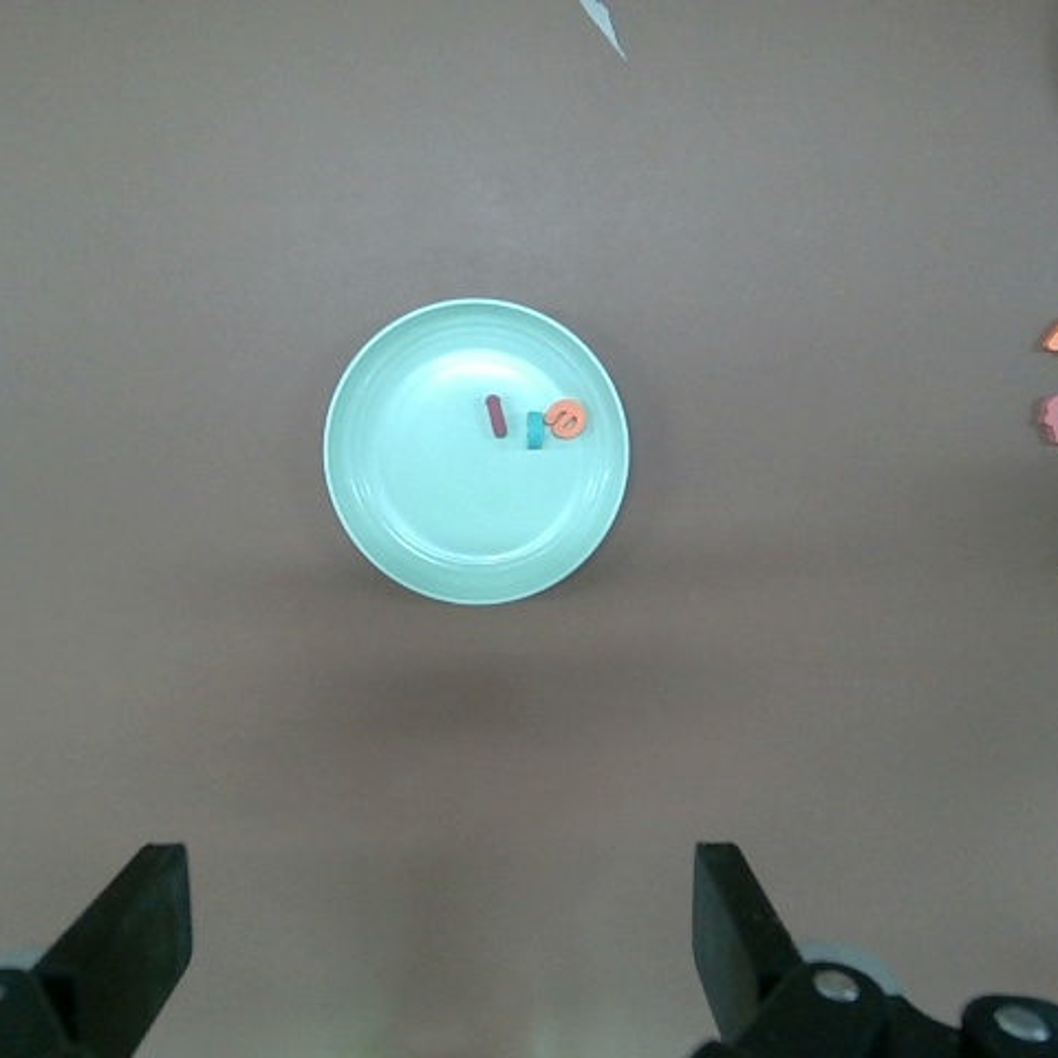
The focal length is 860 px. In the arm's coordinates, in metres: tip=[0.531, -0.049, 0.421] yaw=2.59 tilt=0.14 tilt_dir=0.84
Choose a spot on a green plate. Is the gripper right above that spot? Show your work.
Green plate: at (474, 516)
Where the gripper would land: (498, 491)
Error right in the picture ~ -0.016 m
Error up in the picture ~ -0.017 m
Picture right, in the arm's axes = (cos(yaw), sin(yaw)) = (cos(2.59), sin(2.59)) = (-0.852, 0.524)
Picture up, in the arm's axes = (-sin(yaw), cos(yaw)) = (-0.524, -0.852)
Move = error right * picture right + error up * picture up = -0.016 * (-0.852, 0.524) + (-0.017) * (-0.524, -0.852) = (0.023, 0.006) m
New position = tip + move = (0.531, -0.049) + (0.023, 0.006) = (0.554, -0.043) m
Distance to move = sqrt(0.023**2 + 0.006**2) = 0.024 m
Lined up (within 0.02 m)? 0.024 >= 0.02, so no
